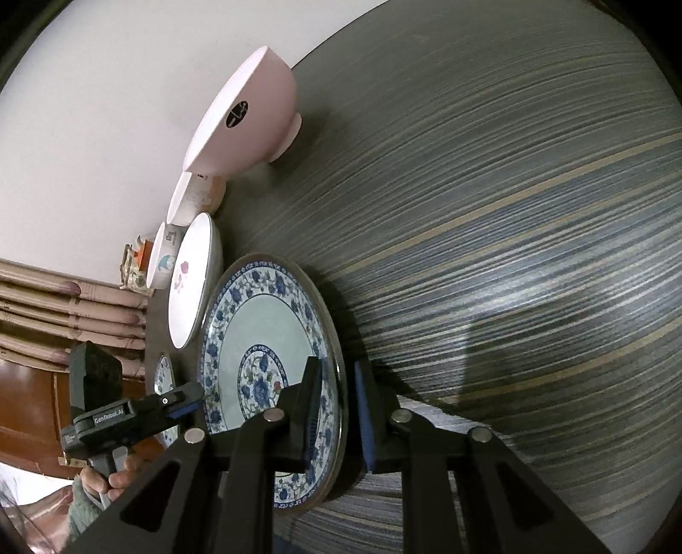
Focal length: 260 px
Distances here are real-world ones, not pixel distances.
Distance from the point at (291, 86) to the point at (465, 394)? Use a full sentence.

The direct distance between the point at (465, 394) and the point at (291, 86) works out to 25.8 cm.

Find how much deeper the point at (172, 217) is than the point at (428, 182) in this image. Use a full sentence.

Relative to the point at (428, 182), the point at (172, 217) is further back by 19.7 cm.

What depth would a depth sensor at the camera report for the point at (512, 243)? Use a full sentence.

The point at (512, 243) is at a depth of 10.3 cm.

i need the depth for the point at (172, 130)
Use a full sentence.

In camera coordinates, the point at (172, 130) has a depth of 36.6 cm.

